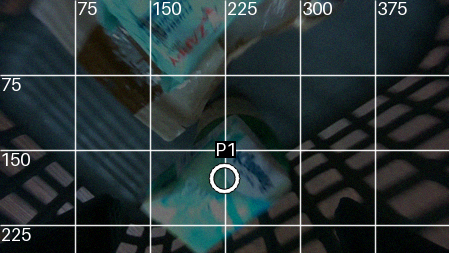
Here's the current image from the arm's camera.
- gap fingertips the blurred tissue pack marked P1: 0.025 meters
